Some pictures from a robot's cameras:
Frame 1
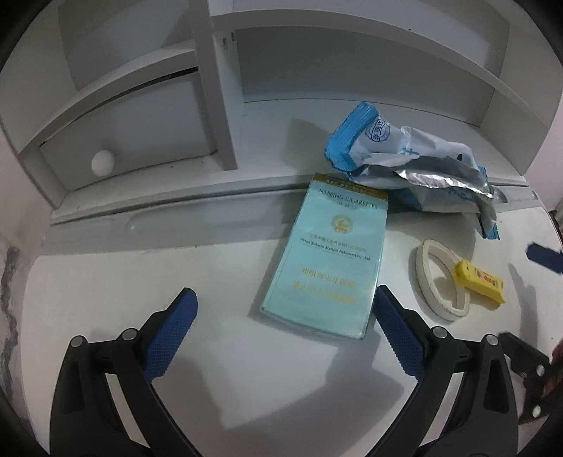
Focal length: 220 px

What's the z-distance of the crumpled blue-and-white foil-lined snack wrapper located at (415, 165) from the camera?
Around 11.1 cm.

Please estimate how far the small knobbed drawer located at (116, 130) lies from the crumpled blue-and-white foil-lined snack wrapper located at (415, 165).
Around 23.0 cm.

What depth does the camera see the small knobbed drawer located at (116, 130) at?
Around 13.1 cm.

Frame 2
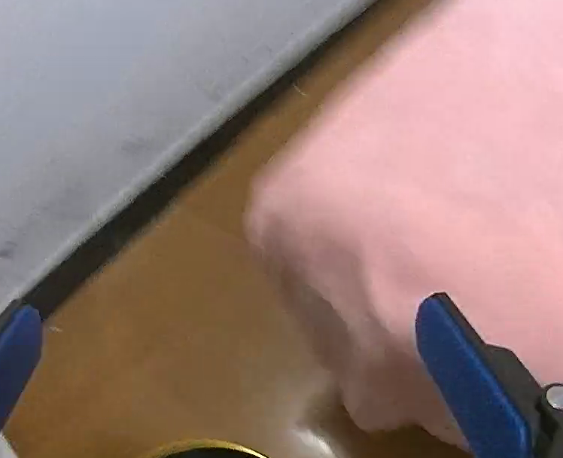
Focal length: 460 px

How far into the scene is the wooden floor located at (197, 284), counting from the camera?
Around 97.3 cm.

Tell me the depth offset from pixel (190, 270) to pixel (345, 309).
Around -54.1 cm.

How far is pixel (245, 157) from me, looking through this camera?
Around 121.2 cm.

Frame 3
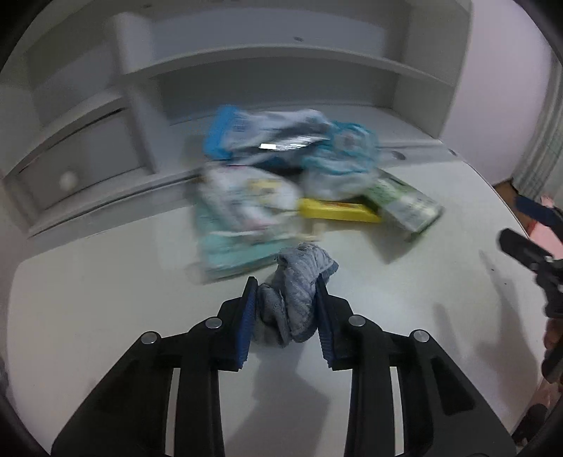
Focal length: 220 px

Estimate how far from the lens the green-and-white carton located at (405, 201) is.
Around 16.2 cm.

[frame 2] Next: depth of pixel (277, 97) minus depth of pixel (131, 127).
Around 38.8 cm.

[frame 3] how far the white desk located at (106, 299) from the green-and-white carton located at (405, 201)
Around 26.5 cm.

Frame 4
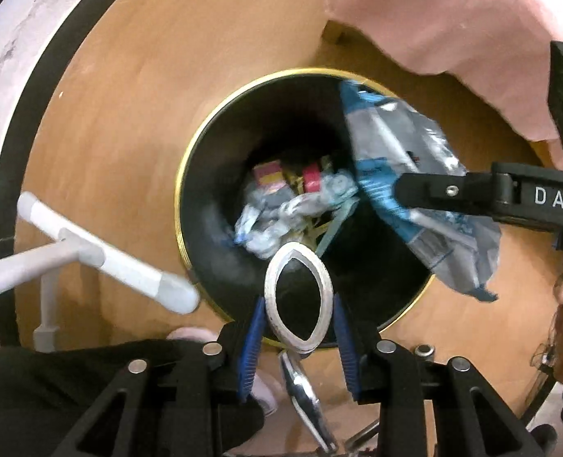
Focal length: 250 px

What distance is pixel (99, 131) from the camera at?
Around 40.3 cm.

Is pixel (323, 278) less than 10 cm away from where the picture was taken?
Nope.

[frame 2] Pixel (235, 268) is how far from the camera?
Around 98.9 cm.

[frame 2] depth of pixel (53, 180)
Around 86.3 cm.

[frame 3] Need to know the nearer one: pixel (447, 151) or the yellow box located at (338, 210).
The yellow box located at (338, 210).

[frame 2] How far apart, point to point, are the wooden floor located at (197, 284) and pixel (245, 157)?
Around 40.0 cm.

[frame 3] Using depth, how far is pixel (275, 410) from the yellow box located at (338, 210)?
Around 15.2 cm.

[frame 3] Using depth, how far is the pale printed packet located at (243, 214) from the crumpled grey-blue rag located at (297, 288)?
Around 6.9 cm.

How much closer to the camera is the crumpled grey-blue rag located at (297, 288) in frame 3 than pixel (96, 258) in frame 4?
31.5 cm.

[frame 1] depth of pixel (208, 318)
Around 10.8 cm.

